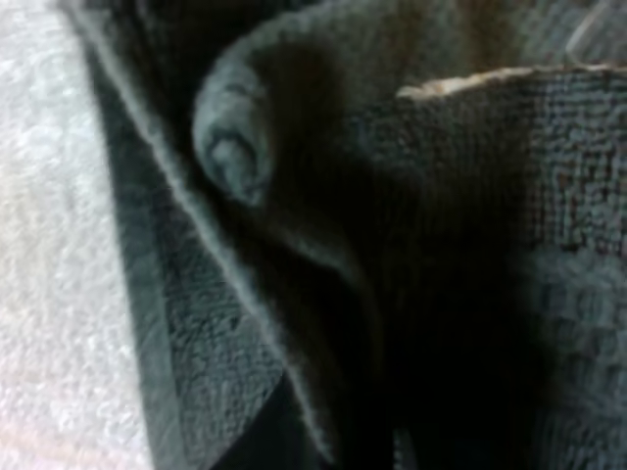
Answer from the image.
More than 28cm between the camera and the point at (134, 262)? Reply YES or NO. NO
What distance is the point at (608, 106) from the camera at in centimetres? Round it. About 11cm
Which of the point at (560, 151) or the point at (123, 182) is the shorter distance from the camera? The point at (560, 151)
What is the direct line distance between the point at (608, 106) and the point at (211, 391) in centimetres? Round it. About 12cm
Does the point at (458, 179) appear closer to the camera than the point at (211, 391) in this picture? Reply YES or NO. YES
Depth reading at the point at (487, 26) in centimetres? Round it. About 11cm
